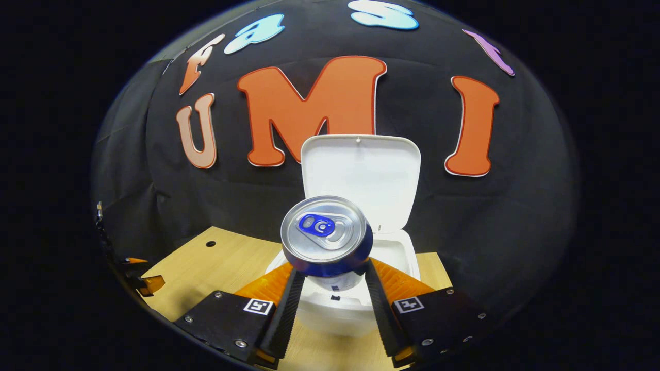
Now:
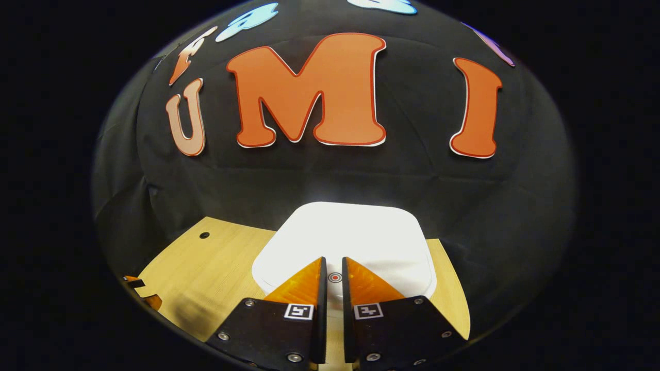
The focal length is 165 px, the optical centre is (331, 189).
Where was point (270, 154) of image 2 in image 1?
[279, 173]
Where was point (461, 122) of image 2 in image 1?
[456, 143]
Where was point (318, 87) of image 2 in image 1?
[324, 113]
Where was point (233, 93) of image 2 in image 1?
[244, 113]
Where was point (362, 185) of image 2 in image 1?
hidden
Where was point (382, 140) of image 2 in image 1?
hidden
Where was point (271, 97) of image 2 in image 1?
[281, 120]
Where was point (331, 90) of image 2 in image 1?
[335, 116]
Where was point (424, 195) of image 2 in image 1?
[420, 212]
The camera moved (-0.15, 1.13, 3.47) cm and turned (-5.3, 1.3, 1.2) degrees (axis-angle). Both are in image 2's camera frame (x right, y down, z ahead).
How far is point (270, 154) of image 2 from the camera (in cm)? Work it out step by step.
Same point in image 1: (279, 173)
Lens distortion: too large to triangulate
Depth by eye ≈ 35.9 cm
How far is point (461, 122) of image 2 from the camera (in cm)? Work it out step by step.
Same point in image 1: (456, 143)
Lens distortion: too large to triangulate
Depth by eye ≈ 24.9 cm
